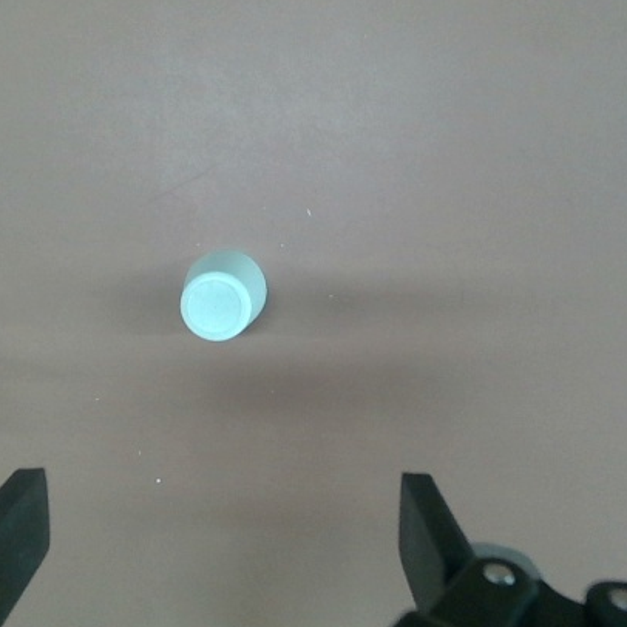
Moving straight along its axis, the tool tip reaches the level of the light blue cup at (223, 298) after 30.9cm.
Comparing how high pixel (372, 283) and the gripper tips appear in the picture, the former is higher.
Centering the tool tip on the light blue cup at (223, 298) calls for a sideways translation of 2.3cm to the left.
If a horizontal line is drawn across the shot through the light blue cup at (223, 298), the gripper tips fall below it.
